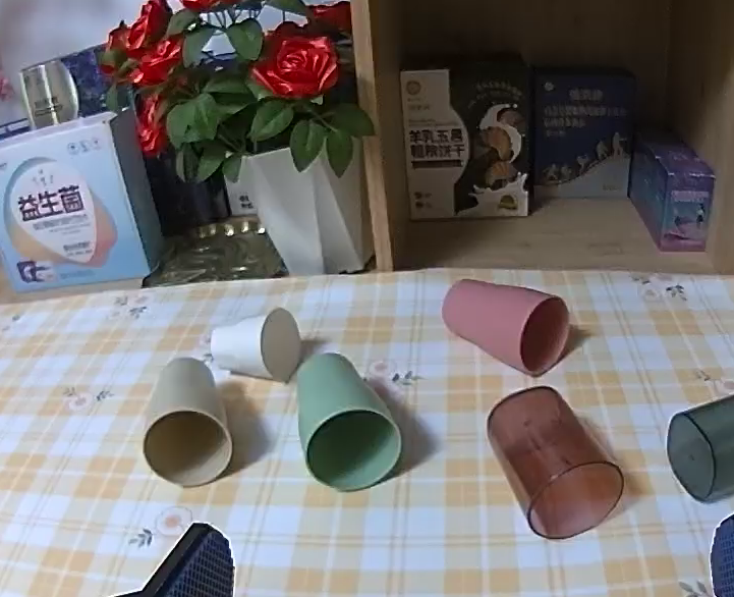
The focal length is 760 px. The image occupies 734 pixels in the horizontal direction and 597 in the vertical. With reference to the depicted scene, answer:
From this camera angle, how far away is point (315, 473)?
0.405 metres

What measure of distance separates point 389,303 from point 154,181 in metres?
0.352

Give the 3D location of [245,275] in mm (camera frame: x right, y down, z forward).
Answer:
(-114, -23, 704)

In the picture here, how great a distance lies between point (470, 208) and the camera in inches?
29.26

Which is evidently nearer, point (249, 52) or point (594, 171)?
point (249, 52)

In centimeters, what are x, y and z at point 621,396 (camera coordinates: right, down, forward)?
(15.6, 5.9, 44.2)

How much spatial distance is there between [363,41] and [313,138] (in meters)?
0.077

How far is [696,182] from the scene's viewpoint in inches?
24.48

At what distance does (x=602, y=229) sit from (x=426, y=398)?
336 millimetres

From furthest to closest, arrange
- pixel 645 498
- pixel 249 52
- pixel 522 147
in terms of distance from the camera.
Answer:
pixel 522 147 > pixel 249 52 > pixel 645 498

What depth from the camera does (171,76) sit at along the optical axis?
529 mm

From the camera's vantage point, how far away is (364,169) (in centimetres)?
60.4

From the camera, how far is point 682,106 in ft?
2.301

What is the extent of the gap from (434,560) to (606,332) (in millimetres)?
239

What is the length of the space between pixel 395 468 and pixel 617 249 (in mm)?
362

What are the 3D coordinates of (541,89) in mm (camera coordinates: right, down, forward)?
(166, -211, 715)

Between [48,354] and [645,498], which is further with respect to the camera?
[48,354]

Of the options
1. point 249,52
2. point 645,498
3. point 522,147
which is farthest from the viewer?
point 522,147

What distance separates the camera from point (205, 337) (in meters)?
0.573

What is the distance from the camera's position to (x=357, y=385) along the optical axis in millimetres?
422

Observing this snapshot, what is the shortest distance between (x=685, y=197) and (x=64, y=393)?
0.543 metres

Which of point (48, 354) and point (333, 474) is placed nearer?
point (333, 474)

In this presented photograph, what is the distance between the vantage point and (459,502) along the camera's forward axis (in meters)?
0.380
